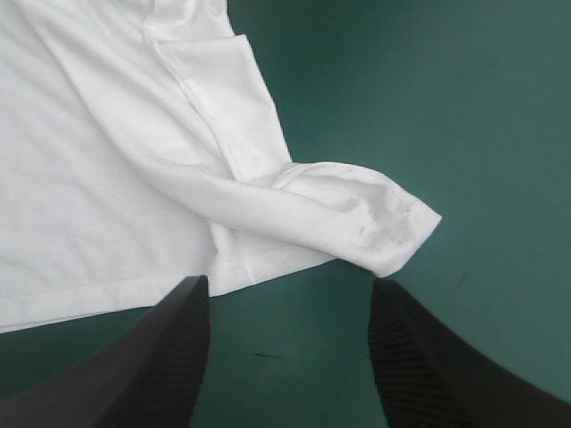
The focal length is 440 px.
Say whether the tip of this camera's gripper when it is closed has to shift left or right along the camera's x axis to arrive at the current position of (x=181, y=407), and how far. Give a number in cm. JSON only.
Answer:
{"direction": "left", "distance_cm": 2.4}

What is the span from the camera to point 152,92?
1.101ft

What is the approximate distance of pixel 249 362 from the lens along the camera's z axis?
0.993 ft

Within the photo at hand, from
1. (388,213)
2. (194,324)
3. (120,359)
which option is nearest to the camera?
(120,359)

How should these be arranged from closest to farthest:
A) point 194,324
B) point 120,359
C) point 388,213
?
point 120,359
point 194,324
point 388,213

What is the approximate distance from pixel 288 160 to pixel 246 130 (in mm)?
39

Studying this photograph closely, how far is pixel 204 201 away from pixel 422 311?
22.3 cm

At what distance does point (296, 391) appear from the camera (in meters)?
0.296

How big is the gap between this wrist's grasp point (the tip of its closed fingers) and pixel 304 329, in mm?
190

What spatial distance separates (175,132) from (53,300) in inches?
6.01

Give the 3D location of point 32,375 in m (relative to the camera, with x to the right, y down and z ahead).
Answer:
(-0.182, 0.132, 0.321)

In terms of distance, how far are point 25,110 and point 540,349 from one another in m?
0.411

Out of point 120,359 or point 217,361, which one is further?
point 217,361

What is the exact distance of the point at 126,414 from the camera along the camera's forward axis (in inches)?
2.49

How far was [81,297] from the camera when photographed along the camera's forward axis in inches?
12.80

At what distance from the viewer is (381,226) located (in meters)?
0.302

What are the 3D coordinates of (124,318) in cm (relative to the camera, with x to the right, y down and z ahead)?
(-11.5, 9.0, 31.9)

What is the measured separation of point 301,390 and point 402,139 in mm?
185

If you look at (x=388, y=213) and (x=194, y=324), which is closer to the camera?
(x=194, y=324)

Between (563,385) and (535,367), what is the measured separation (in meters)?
0.019

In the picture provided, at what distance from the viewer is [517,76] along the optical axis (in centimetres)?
31.0

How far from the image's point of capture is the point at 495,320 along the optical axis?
0.943 ft

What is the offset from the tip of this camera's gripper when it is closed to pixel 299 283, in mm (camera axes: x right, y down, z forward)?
(9, 31, 184)

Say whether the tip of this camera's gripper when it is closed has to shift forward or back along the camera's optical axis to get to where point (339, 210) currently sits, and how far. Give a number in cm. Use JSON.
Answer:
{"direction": "forward", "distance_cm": 17.6}

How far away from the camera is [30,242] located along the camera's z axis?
13.27 inches

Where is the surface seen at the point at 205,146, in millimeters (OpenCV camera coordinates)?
(-59, -35, 327)
